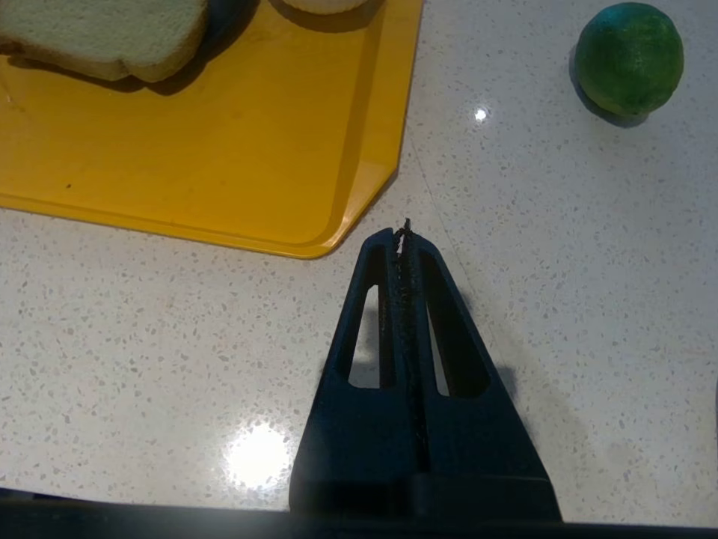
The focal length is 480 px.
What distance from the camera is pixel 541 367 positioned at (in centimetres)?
30.5

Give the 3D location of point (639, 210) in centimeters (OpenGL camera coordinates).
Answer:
(19.1, 4.0, -33.2)

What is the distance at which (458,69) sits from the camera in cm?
36.5

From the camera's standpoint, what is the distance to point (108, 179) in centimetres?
31.9

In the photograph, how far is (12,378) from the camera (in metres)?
0.286

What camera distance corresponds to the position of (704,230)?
337mm

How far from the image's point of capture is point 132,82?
338 mm

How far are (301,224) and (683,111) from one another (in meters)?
0.296

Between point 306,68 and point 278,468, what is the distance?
0.884 ft

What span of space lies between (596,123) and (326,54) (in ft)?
0.659

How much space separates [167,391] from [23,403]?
3.35 inches

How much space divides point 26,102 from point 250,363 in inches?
9.46

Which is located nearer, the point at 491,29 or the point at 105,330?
the point at 105,330

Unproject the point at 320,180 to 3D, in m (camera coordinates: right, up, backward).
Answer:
(-0.026, 0.059, -0.327)

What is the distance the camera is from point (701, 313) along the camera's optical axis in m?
0.320

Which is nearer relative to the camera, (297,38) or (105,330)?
(105,330)

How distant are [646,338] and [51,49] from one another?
427 mm

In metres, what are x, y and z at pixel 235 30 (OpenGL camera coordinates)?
(-0.091, 0.176, -0.353)

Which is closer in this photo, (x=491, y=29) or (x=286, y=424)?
(x=286, y=424)

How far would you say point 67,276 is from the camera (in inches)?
11.93

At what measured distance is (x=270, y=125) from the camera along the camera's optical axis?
33.5cm
